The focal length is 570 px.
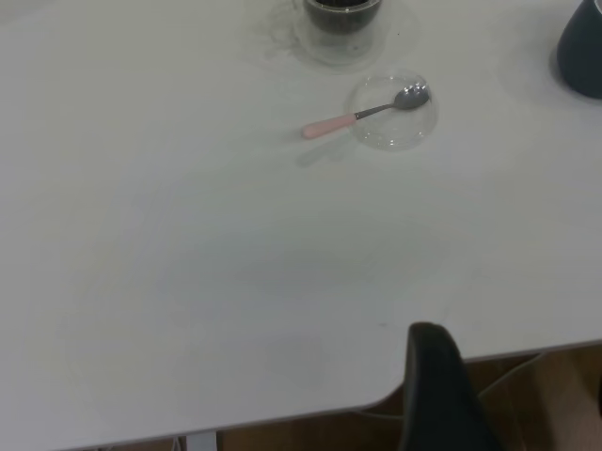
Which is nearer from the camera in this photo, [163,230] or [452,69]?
[163,230]

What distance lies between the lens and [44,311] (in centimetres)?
48.2

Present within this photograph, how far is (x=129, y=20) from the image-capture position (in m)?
0.622

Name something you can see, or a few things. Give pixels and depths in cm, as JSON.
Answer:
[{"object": "wooden floor", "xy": [554, 395], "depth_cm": 134.1}]

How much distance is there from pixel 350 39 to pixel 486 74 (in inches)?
5.54

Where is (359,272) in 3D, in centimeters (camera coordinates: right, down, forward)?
(4.5, 3.4, 49.1)

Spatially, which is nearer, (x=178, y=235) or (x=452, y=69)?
(x=178, y=235)

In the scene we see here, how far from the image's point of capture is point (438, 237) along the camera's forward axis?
50.3 centimetres

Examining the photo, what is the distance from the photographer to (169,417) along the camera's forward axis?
443mm

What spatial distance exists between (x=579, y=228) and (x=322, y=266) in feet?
0.739

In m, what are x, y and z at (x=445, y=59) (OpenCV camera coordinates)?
(0.140, -0.176, 0.588)

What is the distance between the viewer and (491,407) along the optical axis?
4.381 feet

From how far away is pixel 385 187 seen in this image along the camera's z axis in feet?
1.726

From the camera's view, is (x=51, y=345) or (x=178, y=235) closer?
(x=51, y=345)

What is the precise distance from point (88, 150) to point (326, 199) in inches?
9.11

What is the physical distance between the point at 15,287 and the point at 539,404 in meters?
1.199

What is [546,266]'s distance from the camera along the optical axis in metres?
0.488

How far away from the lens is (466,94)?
56.8cm
